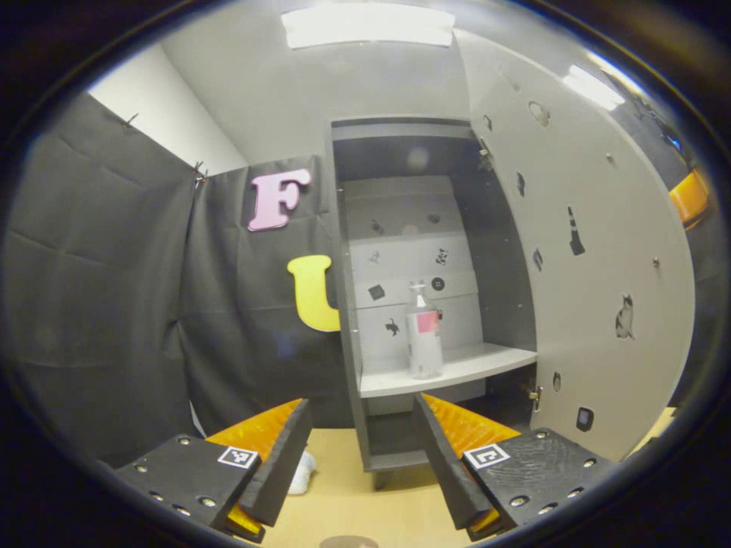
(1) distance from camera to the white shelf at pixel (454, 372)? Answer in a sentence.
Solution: Relative to the camera, the white shelf at pixel (454, 372) sits at a depth of 16.5 inches.
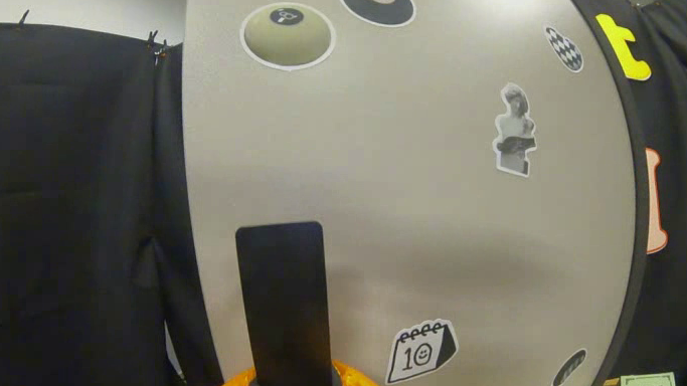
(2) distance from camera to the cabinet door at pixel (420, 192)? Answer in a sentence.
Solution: Relative to the camera, the cabinet door at pixel (420, 192) sits at a depth of 6.0 inches.
